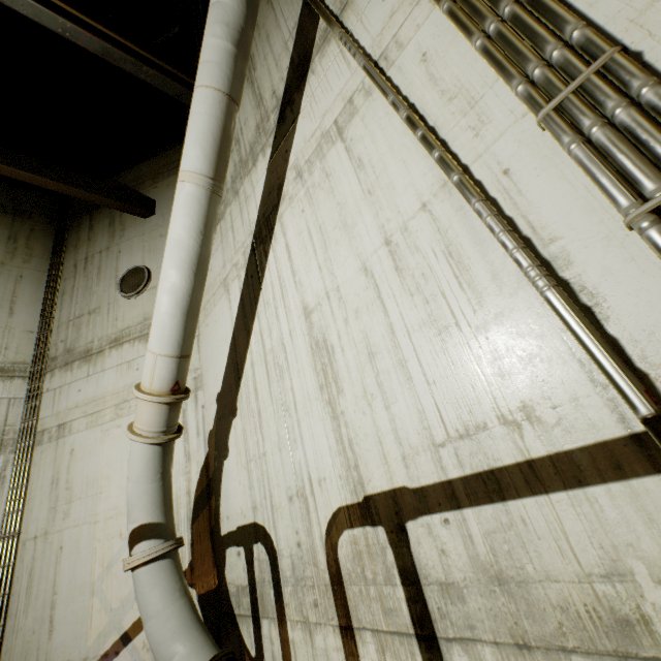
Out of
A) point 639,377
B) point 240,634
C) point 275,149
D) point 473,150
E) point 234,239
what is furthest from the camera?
point 234,239

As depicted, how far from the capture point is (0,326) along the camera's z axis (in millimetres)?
7176

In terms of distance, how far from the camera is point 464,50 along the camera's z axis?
259cm

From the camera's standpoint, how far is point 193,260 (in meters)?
3.81

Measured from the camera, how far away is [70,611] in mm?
4961

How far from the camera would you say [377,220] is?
3084 mm

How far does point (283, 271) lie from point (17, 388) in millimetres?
6708

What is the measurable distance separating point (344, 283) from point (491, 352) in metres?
1.61

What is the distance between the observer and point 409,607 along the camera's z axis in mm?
2357

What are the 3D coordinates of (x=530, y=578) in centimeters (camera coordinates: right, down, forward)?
(111, 138, 183)

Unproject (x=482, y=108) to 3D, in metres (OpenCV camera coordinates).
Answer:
(1.11, -1.61, 2.41)

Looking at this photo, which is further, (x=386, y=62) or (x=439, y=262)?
(x=386, y=62)

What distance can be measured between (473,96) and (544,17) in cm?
54

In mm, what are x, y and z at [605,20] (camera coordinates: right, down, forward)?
(1575, -1776, 1892)

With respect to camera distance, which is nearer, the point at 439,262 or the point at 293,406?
the point at 439,262

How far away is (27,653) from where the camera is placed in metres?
4.90

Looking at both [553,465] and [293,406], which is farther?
[293,406]

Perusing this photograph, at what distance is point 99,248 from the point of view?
324 inches

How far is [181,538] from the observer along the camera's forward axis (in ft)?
13.2

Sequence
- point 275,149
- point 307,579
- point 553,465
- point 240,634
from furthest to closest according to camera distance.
1. point 275,149
2. point 240,634
3. point 307,579
4. point 553,465

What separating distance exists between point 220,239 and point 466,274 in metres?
5.00

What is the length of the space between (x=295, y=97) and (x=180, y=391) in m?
4.25

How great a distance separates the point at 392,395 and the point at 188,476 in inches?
165
